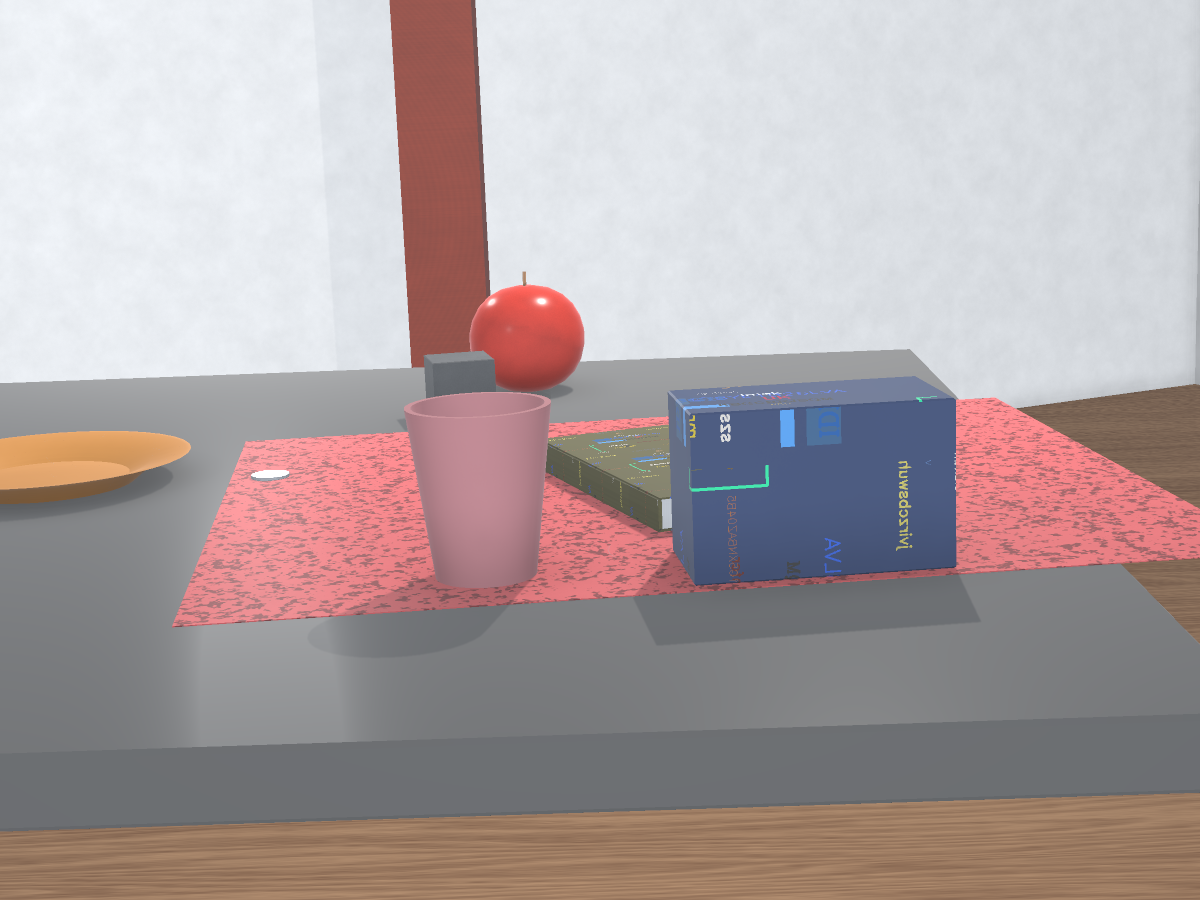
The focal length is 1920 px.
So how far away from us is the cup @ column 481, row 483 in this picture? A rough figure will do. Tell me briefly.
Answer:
It's roughly 34 inches from the lens.
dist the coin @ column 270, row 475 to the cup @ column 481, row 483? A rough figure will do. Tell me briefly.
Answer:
It comes to 12 inches.
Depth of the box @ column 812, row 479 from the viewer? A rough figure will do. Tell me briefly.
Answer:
It's about 34 inches away.
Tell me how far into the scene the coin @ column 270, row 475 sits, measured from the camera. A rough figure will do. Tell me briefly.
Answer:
The coin @ column 270, row 475 sits about 45 inches away.
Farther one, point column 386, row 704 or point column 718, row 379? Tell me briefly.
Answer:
Probably point column 718, row 379.
